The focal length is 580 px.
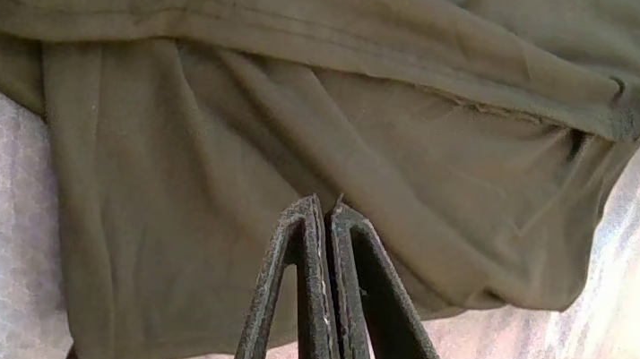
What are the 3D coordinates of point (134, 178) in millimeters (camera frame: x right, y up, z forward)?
(-79, 0, 240)

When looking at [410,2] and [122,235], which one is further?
[410,2]

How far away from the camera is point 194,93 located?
0.26 meters

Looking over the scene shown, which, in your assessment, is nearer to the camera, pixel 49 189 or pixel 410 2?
pixel 49 189

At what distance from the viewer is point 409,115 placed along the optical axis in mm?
362

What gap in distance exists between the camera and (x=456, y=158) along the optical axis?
39.5cm

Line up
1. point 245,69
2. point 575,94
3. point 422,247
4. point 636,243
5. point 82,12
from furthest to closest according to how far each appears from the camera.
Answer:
point 636,243 → point 575,94 → point 422,247 → point 245,69 → point 82,12

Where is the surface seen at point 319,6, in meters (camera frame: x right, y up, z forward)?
(-0.002, 0.080, 0.281)

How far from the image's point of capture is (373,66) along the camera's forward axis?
321mm

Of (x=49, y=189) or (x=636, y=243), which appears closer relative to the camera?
(x=49, y=189)

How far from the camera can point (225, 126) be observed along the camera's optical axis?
0.27 meters

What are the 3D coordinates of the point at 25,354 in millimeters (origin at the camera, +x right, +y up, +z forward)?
(-125, -74, 232)

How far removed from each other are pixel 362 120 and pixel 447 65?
0.07m

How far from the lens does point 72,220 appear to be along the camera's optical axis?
22.1 centimetres

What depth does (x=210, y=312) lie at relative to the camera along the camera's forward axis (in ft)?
0.86

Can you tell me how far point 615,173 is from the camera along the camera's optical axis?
53.2 cm

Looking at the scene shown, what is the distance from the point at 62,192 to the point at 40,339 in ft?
0.22

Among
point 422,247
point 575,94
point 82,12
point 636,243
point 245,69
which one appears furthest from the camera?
point 636,243

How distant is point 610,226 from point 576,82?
188 mm

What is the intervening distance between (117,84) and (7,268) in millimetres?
86

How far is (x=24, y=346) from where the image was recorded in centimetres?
23.1

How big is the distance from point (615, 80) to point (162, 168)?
1.321 feet

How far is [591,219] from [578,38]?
15.7 cm
